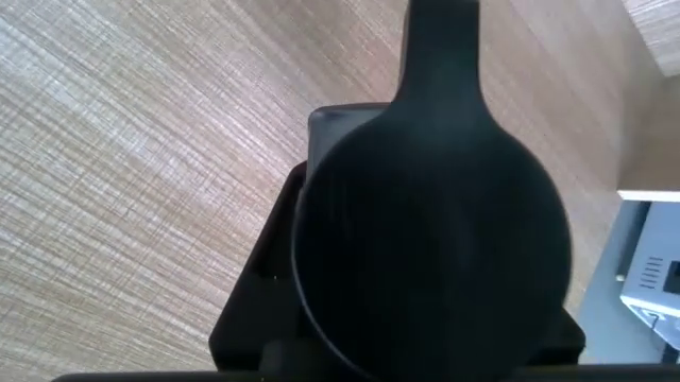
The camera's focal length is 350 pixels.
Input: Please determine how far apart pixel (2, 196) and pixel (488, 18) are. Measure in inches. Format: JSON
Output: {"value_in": 11.6}
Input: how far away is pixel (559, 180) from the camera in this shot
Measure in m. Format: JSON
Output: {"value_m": 0.286}
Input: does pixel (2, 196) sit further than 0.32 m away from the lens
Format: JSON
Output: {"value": false}
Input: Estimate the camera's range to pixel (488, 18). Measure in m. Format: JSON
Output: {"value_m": 0.246}
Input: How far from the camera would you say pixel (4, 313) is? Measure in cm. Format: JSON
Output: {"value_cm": 14.1}
